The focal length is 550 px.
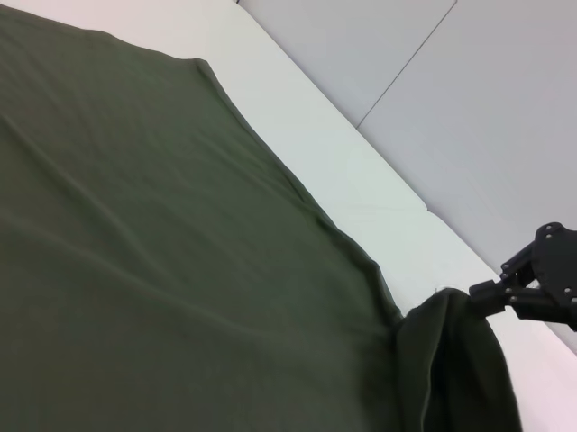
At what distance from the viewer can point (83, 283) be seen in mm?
306

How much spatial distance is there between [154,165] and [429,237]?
415 millimetres

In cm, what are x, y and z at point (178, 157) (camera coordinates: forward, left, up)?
(47.7, 9.1, 5.4)

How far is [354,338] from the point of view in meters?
0.42

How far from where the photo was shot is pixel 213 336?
0.33 metres

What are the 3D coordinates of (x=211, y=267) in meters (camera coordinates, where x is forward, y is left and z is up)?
(0.386, 0.050, -0.034)

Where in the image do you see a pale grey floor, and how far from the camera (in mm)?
[505,116], 782 mm

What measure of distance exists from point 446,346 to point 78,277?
0.28 meters

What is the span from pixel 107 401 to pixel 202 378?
0.192ft

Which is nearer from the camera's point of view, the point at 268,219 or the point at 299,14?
the point at 268,219

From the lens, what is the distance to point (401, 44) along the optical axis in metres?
0.88

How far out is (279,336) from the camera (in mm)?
371

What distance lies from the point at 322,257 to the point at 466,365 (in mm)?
149

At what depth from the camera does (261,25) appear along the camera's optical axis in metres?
1.07

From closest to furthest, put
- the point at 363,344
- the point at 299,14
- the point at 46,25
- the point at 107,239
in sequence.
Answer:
the point at 107,239, the point at 363,344, the point at 46,25, the point at 299,14

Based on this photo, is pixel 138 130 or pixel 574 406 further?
pixel 574 406

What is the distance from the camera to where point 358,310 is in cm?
45.6

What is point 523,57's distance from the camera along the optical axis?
0.77 metres
